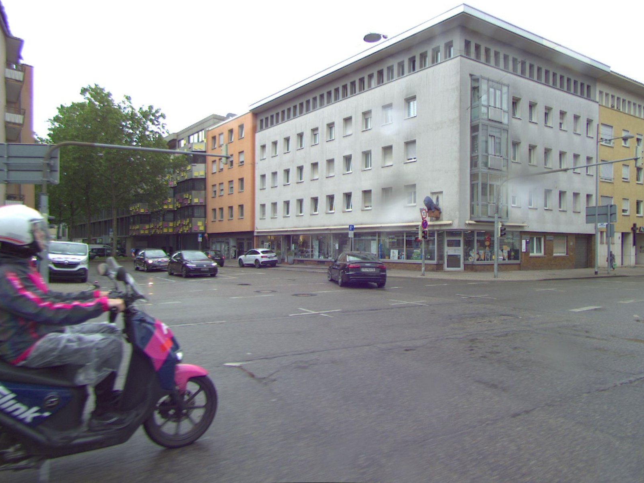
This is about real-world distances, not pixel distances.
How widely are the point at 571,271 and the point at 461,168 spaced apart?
372 inches

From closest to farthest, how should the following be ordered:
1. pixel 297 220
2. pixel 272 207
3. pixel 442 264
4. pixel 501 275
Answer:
1. pixel 501 275
2. pixel 442 264
3. pixel 297 220
4. pixel 272 207

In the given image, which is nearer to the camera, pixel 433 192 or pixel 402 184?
pixel 433 192

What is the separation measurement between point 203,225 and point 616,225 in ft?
143

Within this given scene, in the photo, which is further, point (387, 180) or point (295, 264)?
point (295, 264)

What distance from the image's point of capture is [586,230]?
33.1 metres

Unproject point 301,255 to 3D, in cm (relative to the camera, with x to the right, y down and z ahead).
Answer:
(-194, 127, 3657)

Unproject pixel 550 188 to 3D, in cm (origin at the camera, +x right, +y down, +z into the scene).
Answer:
(1715, -380, 2985)

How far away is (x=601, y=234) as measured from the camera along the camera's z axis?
1337 inches

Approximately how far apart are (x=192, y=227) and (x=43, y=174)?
121 feet

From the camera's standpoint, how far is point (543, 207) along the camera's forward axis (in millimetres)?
29454

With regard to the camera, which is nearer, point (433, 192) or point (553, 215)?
point (433, 192)

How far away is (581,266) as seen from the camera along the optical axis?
29.3 metres

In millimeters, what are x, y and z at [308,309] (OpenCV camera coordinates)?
(-325, 1537, 9279)

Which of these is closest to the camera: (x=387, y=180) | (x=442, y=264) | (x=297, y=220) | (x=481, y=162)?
(x=481, y=162)

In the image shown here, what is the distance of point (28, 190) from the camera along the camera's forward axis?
31.0 m

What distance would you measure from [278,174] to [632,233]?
35.8m

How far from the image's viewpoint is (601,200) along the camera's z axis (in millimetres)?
34121

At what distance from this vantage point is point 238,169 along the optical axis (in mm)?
43481

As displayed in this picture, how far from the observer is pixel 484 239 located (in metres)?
27.6

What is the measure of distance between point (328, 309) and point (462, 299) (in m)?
4.03

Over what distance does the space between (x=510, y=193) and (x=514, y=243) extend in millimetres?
3417

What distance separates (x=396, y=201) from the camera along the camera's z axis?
28.3m
